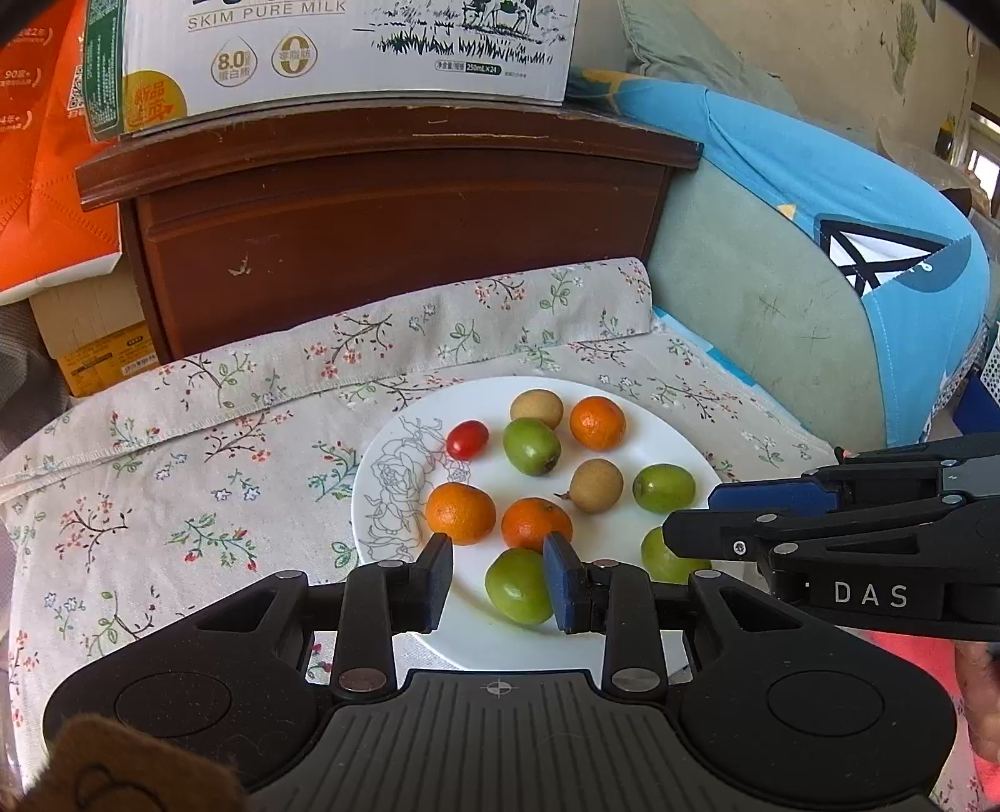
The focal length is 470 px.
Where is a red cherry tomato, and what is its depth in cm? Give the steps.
Position in the image: (466, 439)
Edges: (457, 460), (476, 421)
Span in the image = sqrt((476 - 457)^2 + (460 - 421)^2) = 43 px
True span ≈ 2.3 cm
Distance from the camera = focal length * true span / span in the image = 470 * 2.3 / 43 = 25.1 cm
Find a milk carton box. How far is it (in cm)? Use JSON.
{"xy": [350, 50], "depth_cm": 22.0}
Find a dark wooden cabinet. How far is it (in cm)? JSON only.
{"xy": [400, 237], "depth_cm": 29.5}
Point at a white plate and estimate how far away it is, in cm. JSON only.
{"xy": [650, 431], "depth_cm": 28.3}
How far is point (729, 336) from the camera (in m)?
0.397
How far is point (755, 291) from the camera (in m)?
0.358
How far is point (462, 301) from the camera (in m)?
0.321
